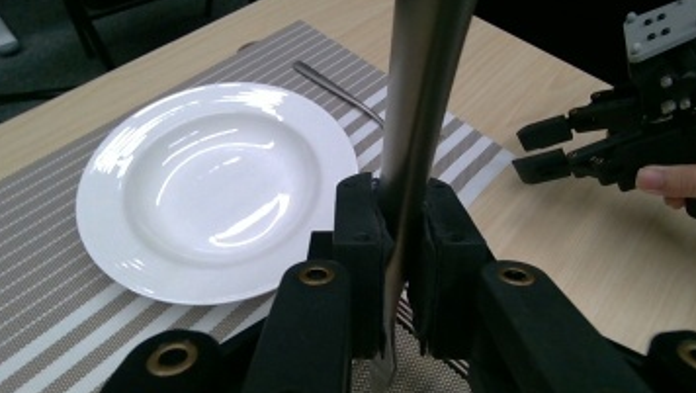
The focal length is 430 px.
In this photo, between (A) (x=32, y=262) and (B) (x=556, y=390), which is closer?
(B) (x=556, y=390)

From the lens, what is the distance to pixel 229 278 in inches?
11.33

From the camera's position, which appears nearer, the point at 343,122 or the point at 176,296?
the point at 176,296

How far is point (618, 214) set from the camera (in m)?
0.369

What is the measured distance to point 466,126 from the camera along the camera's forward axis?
16.59 inches

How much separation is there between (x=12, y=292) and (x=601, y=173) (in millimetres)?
425

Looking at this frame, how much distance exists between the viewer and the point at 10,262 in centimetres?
31.9

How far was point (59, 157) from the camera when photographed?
37.8cm

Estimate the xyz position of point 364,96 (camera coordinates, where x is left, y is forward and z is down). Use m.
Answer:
(-0.017, 0.439, -0.104)

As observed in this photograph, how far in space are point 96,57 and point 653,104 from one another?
5.173 ft

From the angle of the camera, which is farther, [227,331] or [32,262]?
[32,262]

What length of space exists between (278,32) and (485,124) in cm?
26.1

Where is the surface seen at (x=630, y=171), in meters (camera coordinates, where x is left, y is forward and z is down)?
(-0.195, 0.287, -0.018)

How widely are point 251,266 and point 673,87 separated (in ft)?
0.959

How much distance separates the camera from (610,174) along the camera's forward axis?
0.291 m

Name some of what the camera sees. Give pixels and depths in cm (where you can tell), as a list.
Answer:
- round white plate (206,184): 35.7 cm
- knife (421,102)

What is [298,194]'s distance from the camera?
0.353 meters

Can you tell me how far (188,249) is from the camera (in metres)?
0.320
